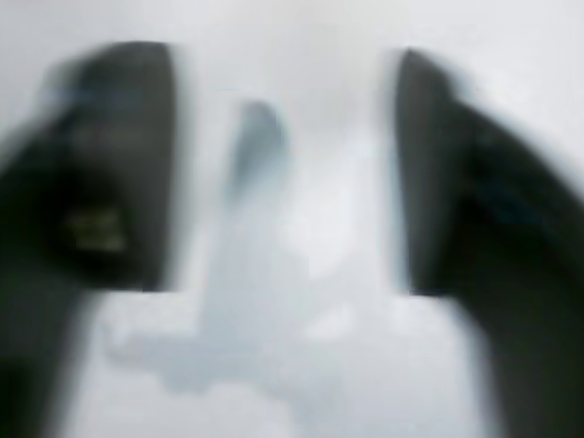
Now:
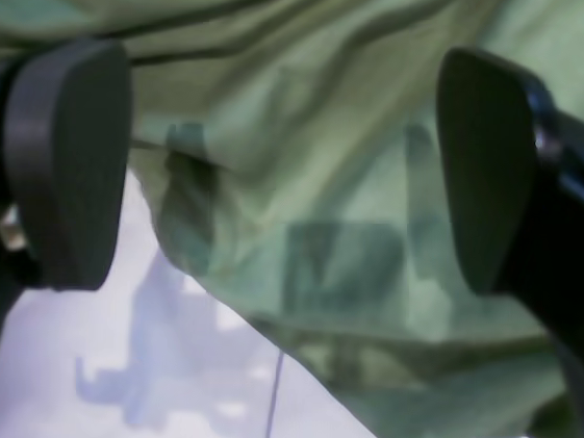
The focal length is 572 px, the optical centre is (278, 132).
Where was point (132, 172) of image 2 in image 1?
out of view
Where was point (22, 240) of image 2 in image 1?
on the gripper
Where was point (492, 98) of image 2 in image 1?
on the gripper
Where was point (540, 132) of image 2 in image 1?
on the gripper
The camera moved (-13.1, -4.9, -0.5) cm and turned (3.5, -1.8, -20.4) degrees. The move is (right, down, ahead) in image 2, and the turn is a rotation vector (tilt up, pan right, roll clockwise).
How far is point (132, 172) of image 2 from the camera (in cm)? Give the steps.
Same point in image 1: out of view, so can't triangulate
Depth by eye ≈ 20.9 cm
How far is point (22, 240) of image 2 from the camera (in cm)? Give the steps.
Same point in image 1: it moves with the camera, so can't triangulate
Depth by eye ≈ 8.0 cm
